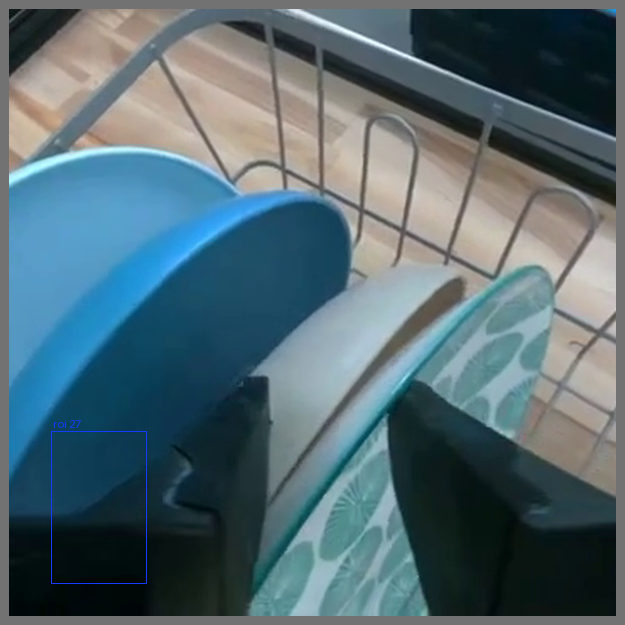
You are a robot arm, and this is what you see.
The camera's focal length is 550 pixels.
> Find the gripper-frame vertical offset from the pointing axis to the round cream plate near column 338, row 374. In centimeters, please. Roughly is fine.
1cm up
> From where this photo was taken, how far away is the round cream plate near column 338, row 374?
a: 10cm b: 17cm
a
